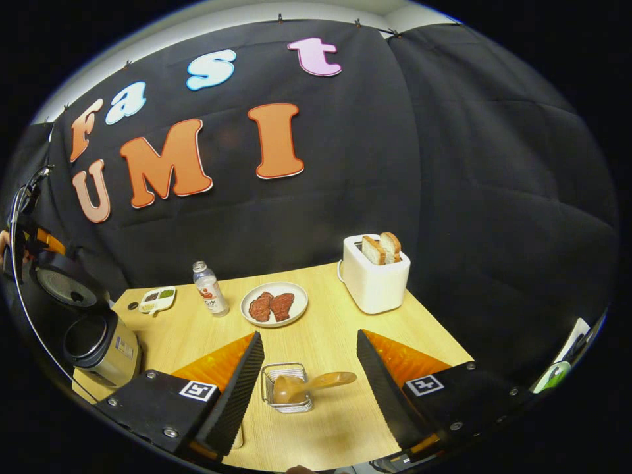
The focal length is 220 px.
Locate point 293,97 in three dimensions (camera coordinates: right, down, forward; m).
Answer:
(-0.071, -0.559, 0.584)

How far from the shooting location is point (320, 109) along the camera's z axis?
0.621 metres

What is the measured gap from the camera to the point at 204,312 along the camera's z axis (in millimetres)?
584

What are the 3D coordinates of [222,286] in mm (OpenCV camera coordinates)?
(-359, 217, 734)

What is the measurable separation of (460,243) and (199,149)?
1.026 meters

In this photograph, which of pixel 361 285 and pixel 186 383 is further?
pixel 361 285

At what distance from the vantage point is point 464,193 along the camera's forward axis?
1.995 ft

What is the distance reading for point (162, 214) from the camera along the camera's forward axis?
0.655 m

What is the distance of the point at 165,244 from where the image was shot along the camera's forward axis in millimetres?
704

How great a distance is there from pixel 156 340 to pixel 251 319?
1.099 ft

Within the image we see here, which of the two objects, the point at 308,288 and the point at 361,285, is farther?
the point at 308,288

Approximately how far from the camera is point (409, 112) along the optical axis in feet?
2.209

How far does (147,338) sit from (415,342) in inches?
30.71

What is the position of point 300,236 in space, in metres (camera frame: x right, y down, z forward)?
(-0.059, -0.004, 0.805)

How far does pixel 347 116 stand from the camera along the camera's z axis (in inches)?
25.56

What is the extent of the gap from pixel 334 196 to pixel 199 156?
52.0cm

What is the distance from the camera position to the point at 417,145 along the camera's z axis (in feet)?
2.415

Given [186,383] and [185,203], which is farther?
[185,203]

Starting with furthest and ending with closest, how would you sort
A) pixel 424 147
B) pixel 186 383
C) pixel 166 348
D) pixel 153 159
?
1. pixel 424 147
2. pixel 153 159
3. pixel 166 348
4. pixel 186 383

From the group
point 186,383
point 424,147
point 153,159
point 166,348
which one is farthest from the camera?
point 424,147

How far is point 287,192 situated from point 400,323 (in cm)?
59.6

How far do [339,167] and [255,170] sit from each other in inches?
11.68

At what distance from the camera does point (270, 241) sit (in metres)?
0.792
